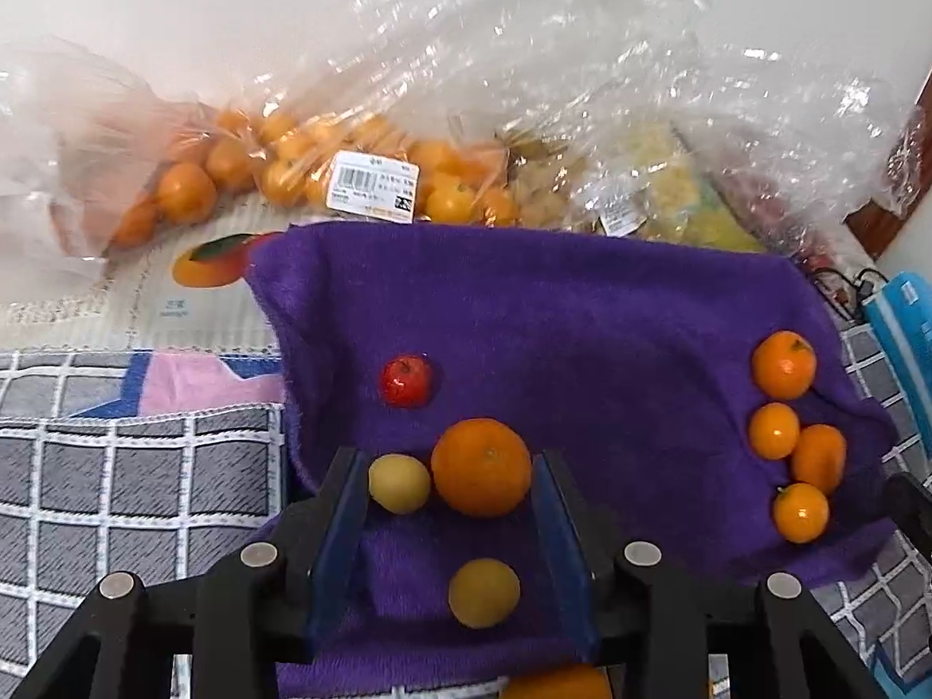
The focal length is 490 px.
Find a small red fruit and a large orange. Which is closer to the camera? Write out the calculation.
Small red fruit: pixel (407, 379), depth ≈ 21.5 cm
Large orange: pixel (483, 467), depth ≈ 18.5 cm
Compare the depths: 18.5 < 21.5
Closer: large orange
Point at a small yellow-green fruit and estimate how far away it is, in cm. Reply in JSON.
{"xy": [399, 483], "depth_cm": 18.5}
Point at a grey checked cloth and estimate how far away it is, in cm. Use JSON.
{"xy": [60, 485], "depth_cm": 16.9}
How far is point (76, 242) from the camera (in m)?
0.166
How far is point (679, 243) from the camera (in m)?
0.306
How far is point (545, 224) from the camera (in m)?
0.294
